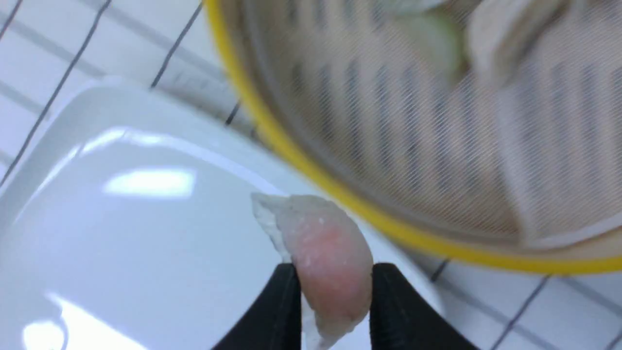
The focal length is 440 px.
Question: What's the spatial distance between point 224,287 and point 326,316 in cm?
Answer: They're about 15 cm apart.

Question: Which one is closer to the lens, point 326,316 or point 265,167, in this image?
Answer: Point 326,316 is closer to the camera.

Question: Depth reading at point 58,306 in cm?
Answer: Somewhere near 26 cm.

